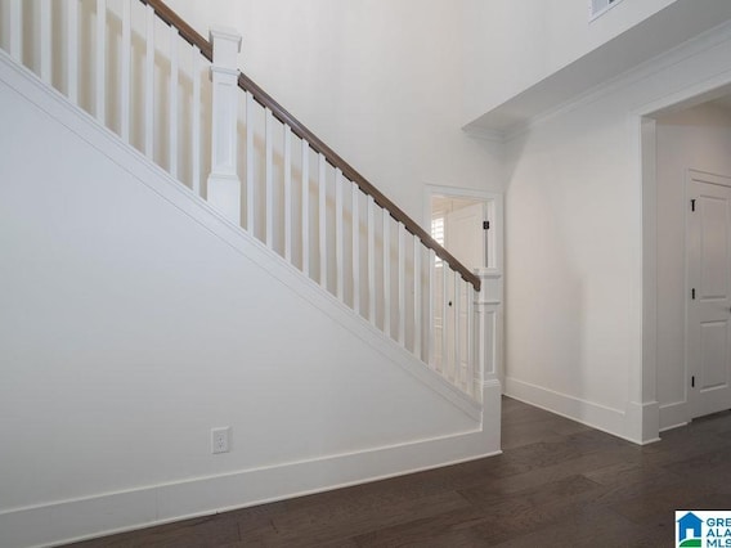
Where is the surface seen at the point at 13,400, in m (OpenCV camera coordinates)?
(-1.58, 0.57, 1.58)

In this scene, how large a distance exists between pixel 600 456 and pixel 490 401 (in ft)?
2.78

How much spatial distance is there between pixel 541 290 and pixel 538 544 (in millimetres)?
2360

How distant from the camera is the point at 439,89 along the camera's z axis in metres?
3.60

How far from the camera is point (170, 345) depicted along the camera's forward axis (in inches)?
70.8

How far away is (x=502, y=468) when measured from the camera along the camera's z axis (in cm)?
232

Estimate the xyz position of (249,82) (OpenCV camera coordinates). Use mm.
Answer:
(-633, -1036, 1926)

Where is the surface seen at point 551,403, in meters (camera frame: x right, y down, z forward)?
(1.75, 1.22, 3.39)

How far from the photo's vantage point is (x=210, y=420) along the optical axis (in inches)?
73.1

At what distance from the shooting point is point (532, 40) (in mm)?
2906

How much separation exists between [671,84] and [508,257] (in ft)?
6.16

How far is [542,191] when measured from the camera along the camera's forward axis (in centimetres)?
350

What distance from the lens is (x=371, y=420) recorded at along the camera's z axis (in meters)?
2.18

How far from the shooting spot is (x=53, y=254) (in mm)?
1627

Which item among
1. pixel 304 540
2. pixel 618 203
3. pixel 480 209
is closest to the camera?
pixel 304 540

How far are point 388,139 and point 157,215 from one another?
226 centimetres

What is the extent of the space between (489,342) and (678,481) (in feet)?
4.30

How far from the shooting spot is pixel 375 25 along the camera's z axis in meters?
3.35

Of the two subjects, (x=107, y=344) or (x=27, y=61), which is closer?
(x=107, y=344)

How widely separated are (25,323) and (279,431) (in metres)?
1.31

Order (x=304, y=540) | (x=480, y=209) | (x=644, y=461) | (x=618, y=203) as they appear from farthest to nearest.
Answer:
(x=480, y=209)
(x=618, y=203)
(x=644, y=461)
(x=304, y=540)

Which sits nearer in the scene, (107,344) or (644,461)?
(107,344)
